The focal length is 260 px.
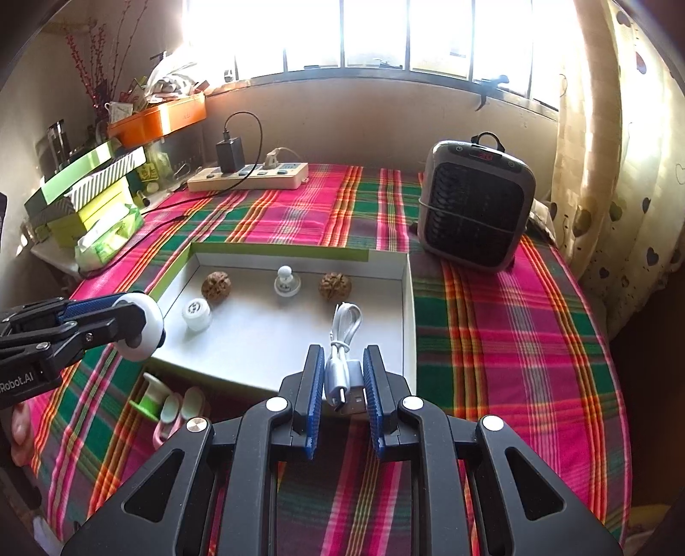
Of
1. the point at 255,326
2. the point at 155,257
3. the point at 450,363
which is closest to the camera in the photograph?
the point at 450,363

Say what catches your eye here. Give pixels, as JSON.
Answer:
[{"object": "coiled white cable", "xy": [345, 342]}, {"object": "shallow cardboard tray", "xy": [407, 300]}]

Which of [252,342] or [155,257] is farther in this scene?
[155,257]

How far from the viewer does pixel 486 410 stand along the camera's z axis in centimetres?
16.3

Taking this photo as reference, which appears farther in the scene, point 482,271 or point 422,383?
point 482,271

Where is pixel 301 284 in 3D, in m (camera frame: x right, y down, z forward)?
(-0.039, -0.003, 0.259)

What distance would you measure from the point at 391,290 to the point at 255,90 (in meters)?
0.59

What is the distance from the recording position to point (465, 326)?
220 mm

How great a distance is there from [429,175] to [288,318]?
0.20 m

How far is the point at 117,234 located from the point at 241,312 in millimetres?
316

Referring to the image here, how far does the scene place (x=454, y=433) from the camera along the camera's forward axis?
0.214 ft

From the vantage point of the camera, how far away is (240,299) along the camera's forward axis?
24.7cm

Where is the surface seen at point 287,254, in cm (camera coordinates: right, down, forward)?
(-5.3, -3.3, 25.8)

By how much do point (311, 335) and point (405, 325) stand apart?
8.0 cm

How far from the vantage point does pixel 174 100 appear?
389mm

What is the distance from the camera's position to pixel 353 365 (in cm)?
11.7

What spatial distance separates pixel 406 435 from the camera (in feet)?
0.23

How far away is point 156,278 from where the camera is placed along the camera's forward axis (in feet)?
0.91
